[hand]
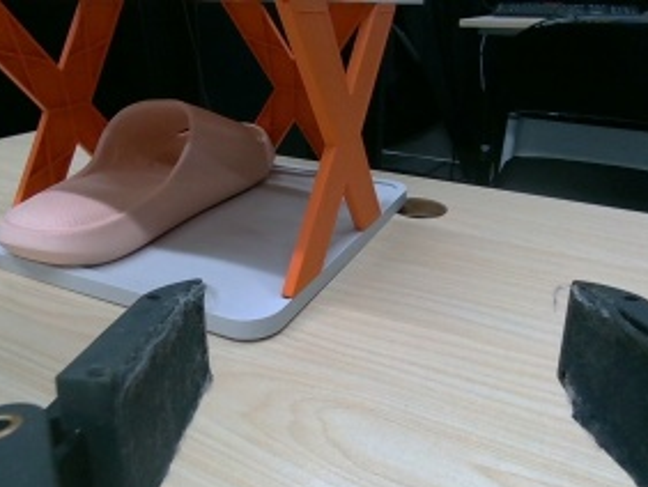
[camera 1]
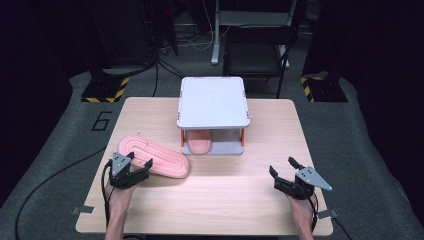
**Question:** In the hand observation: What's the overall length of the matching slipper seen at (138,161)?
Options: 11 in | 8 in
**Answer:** 8 in

